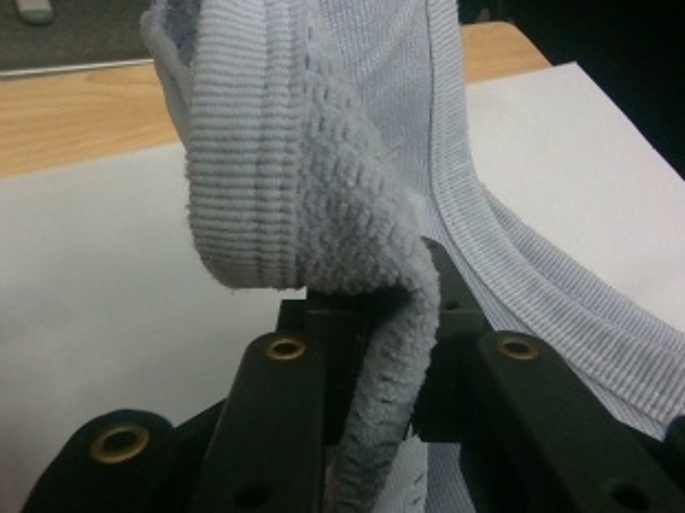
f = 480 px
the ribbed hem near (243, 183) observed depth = 73 millimeters
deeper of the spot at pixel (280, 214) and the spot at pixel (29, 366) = the spot at pixel (29, 366)
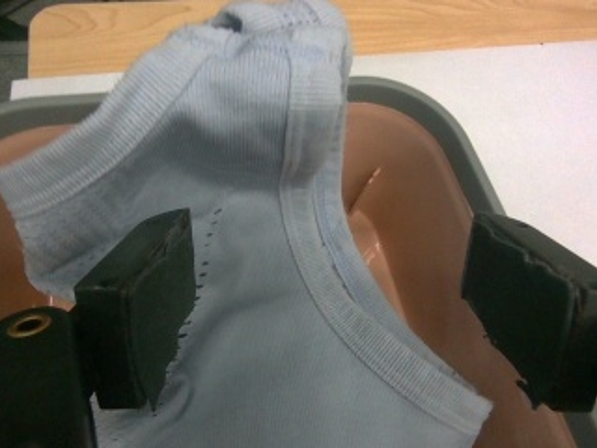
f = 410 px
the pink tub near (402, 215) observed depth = 207 millimeters
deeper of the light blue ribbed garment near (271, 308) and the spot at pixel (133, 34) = the spot at pixel (133, 34)
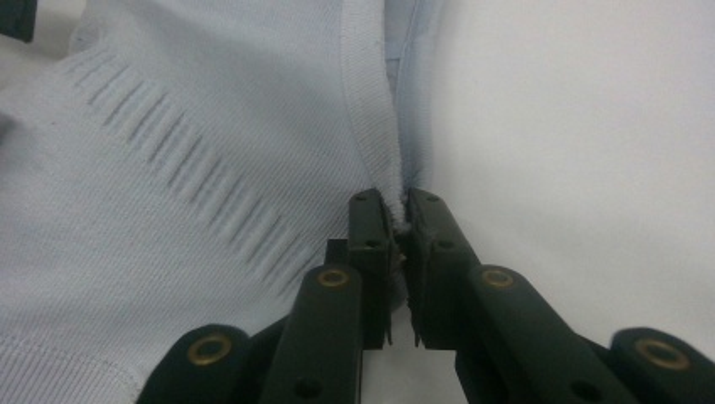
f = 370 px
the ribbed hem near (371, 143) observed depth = 119 millimeters
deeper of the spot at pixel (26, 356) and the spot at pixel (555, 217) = the spot at pixel (555, 217)
